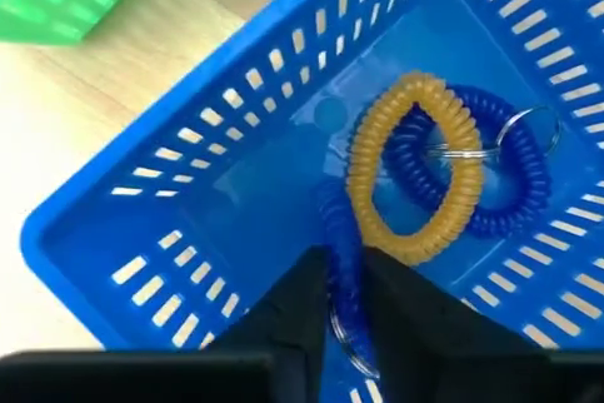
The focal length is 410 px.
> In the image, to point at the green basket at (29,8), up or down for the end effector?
Up.
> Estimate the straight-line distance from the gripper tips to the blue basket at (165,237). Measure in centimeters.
About 5.8 centimeters.
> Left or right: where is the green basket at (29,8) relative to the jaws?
Left.
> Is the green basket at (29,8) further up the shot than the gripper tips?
Yes.
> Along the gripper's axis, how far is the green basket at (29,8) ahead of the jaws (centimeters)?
About 1.1 centimeters.
